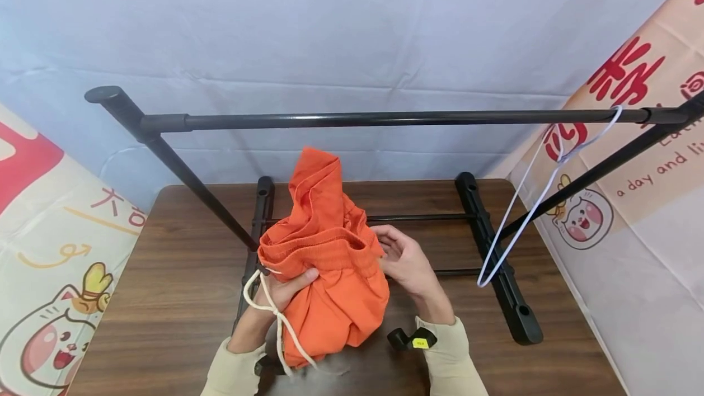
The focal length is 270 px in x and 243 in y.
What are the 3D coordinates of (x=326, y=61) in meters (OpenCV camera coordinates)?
(-0.041, -0.243, 0.426)

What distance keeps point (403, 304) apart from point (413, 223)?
0.236 metres

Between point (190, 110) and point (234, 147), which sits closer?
point (190, 110)

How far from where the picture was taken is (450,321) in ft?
1.275

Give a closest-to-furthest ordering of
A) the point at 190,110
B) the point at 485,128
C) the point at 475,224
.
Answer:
the point at 190,110 < the point at 485,128 < the point at 475,224

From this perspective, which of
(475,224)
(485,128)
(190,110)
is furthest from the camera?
(475,224)

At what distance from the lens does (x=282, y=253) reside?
0.325 m

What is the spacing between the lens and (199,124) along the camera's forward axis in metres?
0.270

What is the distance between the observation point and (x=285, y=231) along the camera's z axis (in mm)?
314

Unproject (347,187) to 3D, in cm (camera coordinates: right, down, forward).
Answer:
(-1.4, -3.4, 76.9)

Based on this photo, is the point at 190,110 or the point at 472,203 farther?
the point at 472,203

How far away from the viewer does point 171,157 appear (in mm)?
317

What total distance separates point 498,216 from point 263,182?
641 mm

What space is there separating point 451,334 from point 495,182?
1.798 ft

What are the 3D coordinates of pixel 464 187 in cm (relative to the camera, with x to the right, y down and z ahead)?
(30.5, -3.3, 73.2)

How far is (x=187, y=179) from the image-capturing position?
35.9 cm

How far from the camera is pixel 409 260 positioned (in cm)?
39.1

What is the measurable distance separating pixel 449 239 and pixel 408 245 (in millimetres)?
317

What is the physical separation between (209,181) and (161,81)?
372 mm

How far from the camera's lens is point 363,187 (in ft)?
2.519

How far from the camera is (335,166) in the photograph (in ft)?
1.142

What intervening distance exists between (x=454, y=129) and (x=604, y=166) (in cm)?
27.1
